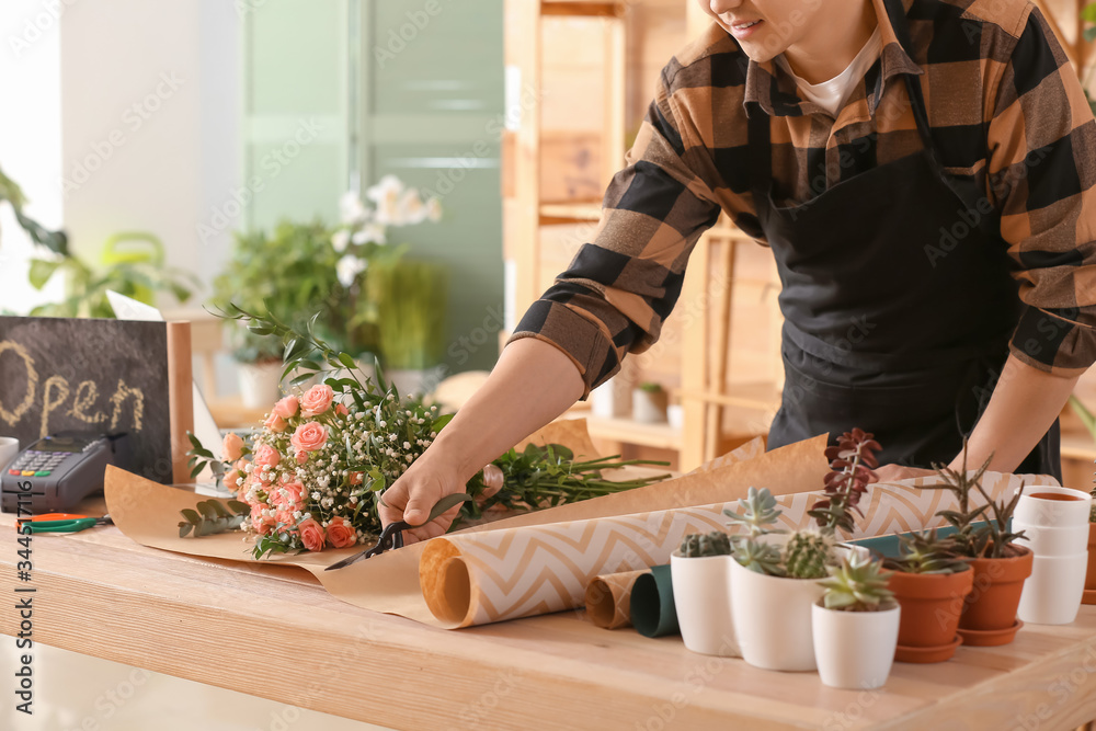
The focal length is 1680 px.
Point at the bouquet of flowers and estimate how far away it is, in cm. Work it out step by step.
Location: (364, 456)
Endpoints: (193, 436), (666, 476)
Size in pixels = √((666 − 193)² + (476 − 436)²) = 475 px
True size ≈ 52.3 cm
Distance = focal length × true size ÷ size in pixels = 1680 × 52.3 ÷ 475 = 185.0 cm
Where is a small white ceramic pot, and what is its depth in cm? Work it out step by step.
Location: (774, 617)
Endpoints: (734, 560), (798, 667)
Size in pixels = √((798 − 734)² + (667 − 560)²) = 125 px
True size ≈ 10.4 cm
Distance = focal length × true size ÷ size in pixels = 1680 × 10.4 ÷ 125 = 139.8 cm
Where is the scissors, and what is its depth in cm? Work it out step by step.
Location: (64, 523)
Endpoints: (18, 523), (113, 521)
Size in pixels = √((113 − 18)² + (523 − 521)²) = 95 px
True size ≈ 10.7 cm
Distance = focal length × true size ÷ size in pixels = 1680 × 10.7 ÷ 95 = 189.2 cm
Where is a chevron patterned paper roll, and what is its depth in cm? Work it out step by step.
Location: (620, 547)
Endpoints: (423, 586), (1046, 481)
Size in pixels = √((1046 − 423)² + (586 − 481)²) = 632 px
True size ≈ 58.1 cm
Distance = focal length × true size ÷ size in pixels = 1680 × 58.1 ÷ 632 = 154.4 cm
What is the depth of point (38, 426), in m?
2.152
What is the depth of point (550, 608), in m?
1.551
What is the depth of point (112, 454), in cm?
205.1
